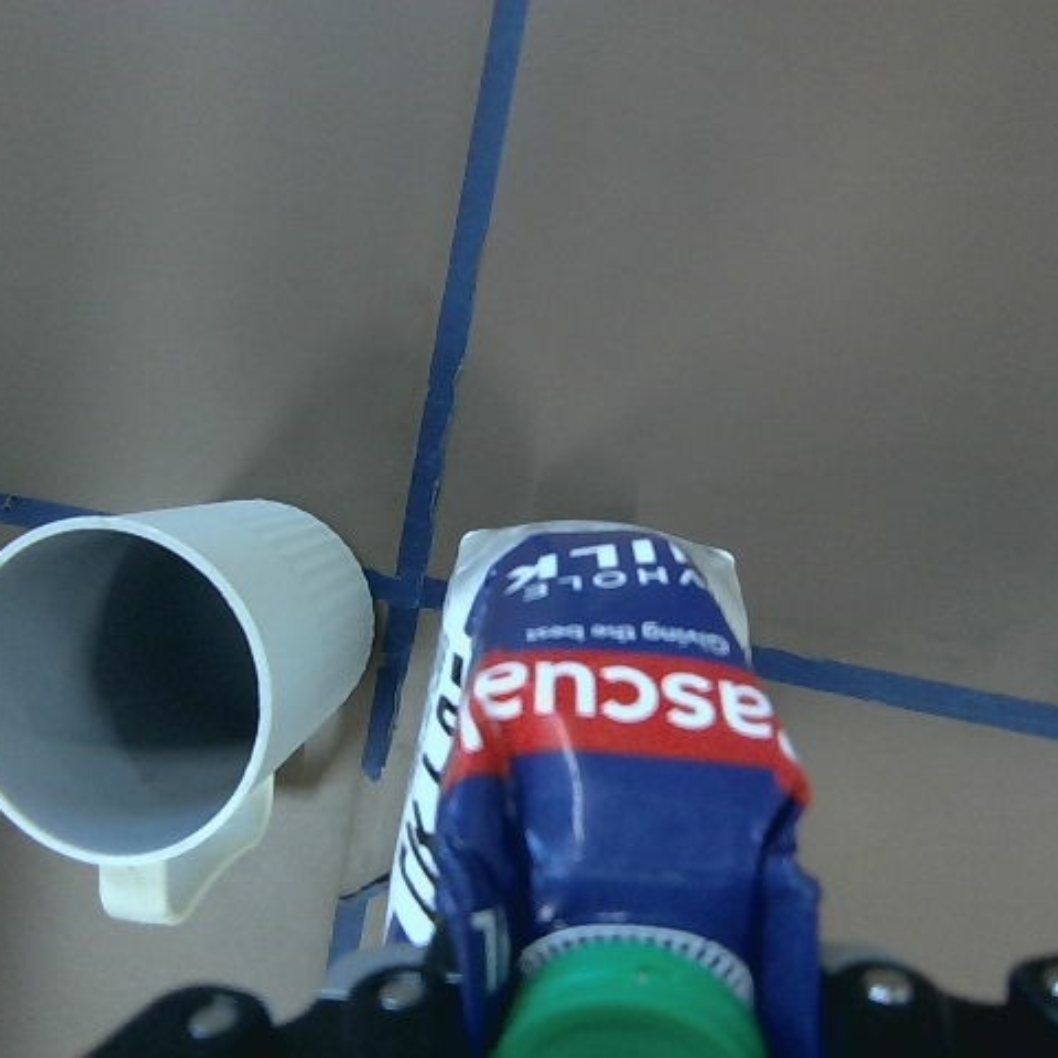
Operator: To grasp the cup, what opening width is needed, in cm? Leave out the unit.
Robot: 7.9
Operator: From this vantage point, how far off is the cup, in cm? Leave out the unit.
Robot: 31.8
Operator: Measure longest side of the cup. Use cm. Leave out the unit.
Robot: 11.3
